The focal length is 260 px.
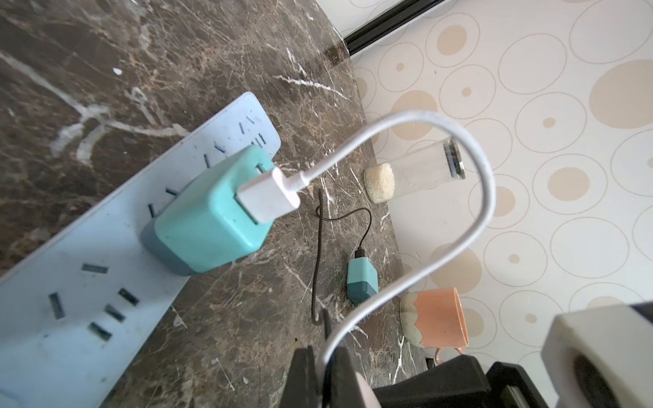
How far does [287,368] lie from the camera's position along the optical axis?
19.2 cm

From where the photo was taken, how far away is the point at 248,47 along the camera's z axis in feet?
0.846

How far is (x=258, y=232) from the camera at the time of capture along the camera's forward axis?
0.093 meters

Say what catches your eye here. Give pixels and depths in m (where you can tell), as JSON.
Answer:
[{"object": "white cable", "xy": [488, 193]}, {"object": "orange cup", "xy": [435, 319], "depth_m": 0.428}, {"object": "small teal charger", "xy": [362, 282], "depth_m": 0.300}, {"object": "USB plug", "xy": [268, 196], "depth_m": 0.086}, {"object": "blue power strip", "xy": [68, 270], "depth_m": 0.080}]

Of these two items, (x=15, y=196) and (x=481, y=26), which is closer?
(x=15, y=196)

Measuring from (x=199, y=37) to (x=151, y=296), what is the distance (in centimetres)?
18.5

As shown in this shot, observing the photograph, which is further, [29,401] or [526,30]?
[526,30]

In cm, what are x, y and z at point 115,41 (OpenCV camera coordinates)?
(-11.5, -8.3, 14.3)

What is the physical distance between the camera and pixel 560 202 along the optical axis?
50.8cm

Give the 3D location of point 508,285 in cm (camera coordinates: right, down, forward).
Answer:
(37.1, 15.7, 54.5)

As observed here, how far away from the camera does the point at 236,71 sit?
0.231 m

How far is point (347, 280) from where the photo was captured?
312mm

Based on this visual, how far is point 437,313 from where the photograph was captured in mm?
429

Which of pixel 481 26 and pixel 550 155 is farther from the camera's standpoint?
pixel 481 26

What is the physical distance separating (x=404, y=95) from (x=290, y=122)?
1.432ft

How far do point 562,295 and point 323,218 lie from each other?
1.689ft

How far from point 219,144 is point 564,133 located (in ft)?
2.033

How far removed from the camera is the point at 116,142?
13.0 centimetres
